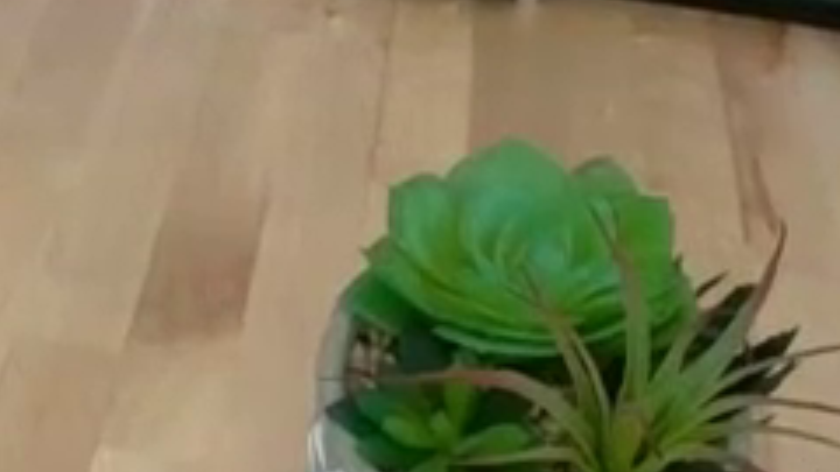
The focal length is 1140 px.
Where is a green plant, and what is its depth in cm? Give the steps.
Position in the image: (495, 249)
Edge pixels: (390, 227), (691, 290)
Size in pixels = sqrt((691 - 390)^2 + (290 - 227)^2) = 308 px
Real size: about 8.7 cm
Distance = focal length * real size / size in pixels = 1140 * 8.7 / 308 = 32.2 cm
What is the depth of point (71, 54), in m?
0.606
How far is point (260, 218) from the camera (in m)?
0.544
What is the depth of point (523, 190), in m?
0.344
